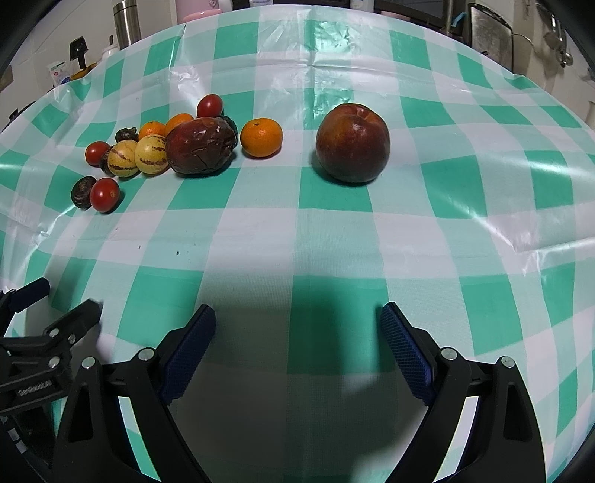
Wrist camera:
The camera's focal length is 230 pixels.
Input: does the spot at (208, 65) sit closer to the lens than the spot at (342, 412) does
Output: Nope
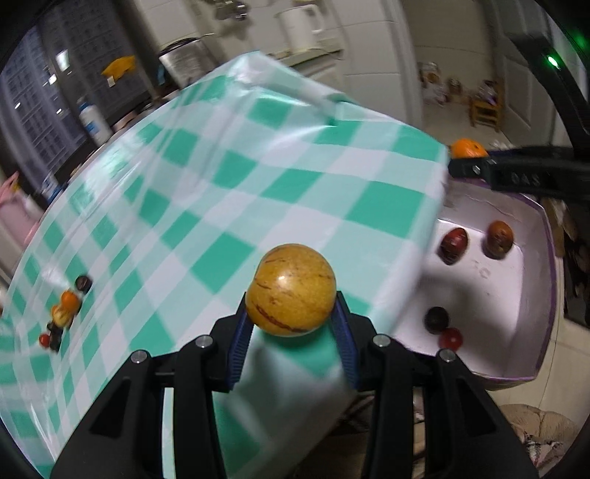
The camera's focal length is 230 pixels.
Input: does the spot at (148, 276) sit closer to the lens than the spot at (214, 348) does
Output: Nope
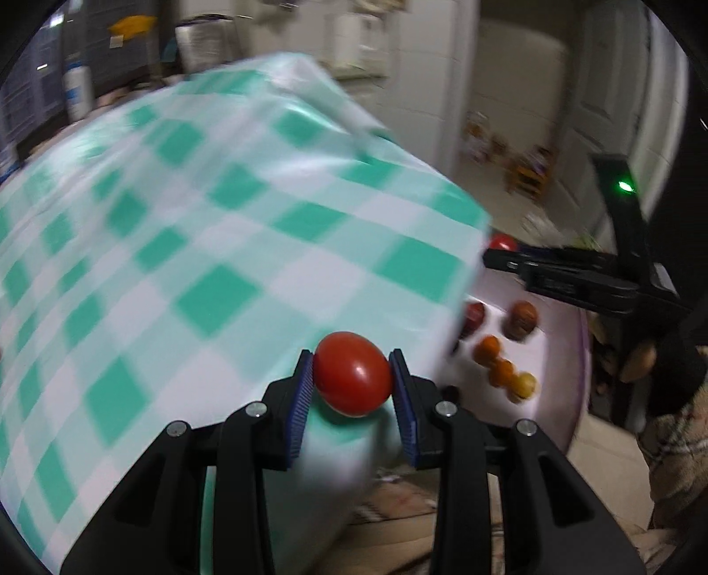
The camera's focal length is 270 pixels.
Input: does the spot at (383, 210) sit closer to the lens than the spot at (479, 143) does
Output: Yep
